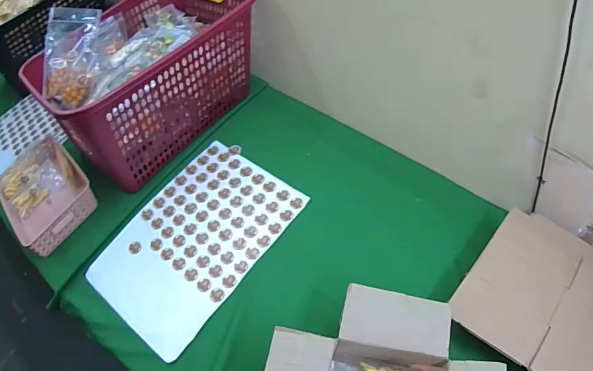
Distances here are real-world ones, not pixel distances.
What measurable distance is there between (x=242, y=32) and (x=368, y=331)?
724mm

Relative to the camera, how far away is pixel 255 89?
3.727ft

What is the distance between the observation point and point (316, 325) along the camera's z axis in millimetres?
747

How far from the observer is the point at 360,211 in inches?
35.15

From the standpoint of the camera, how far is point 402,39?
0.775 meters

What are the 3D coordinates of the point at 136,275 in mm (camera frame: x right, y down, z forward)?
(-357, 187, 829)

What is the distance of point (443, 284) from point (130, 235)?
70.2 centimetres

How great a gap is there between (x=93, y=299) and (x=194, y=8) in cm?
83.5

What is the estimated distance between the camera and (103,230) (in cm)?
89.1

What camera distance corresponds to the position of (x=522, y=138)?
2.397 feet

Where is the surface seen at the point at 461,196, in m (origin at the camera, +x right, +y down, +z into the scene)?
(0.383, 0.024, 0.898)

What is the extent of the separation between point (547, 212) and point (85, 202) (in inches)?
42.53

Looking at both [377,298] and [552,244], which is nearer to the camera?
[377,298]

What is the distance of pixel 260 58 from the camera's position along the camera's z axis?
113.7 centimetres

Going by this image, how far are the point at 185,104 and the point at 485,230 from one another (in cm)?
74.5

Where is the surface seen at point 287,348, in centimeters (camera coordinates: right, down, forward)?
(-2.1, 25.5, 61.0)

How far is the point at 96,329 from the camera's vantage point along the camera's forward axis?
2.483 ft

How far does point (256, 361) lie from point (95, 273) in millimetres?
423

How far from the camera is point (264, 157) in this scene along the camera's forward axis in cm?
100.4
